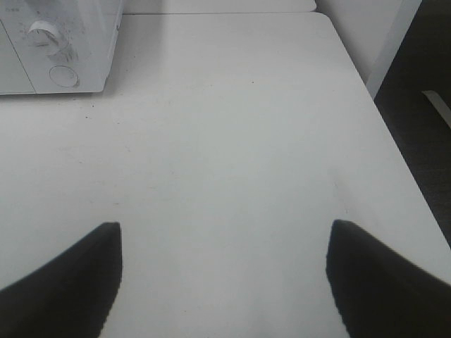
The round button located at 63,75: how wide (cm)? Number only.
3.6
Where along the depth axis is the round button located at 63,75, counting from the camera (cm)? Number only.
48.0
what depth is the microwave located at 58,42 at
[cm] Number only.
42.5
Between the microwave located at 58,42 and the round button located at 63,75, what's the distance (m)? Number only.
0.064
